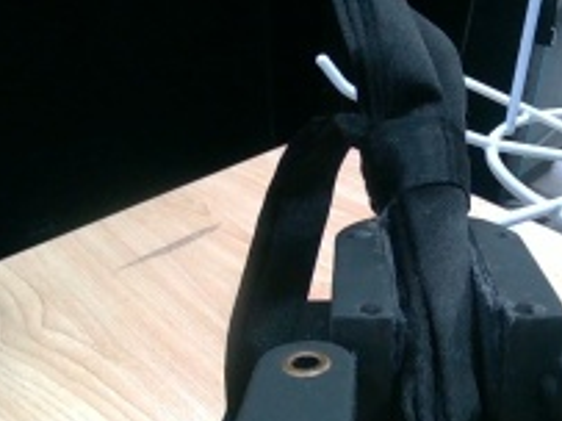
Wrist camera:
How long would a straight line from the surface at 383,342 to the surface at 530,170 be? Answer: Looks like 180.8 centimetres.
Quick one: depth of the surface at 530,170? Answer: It's about 172.1 centimetres away.
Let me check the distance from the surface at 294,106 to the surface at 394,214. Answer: 141.0 centimetres or so.
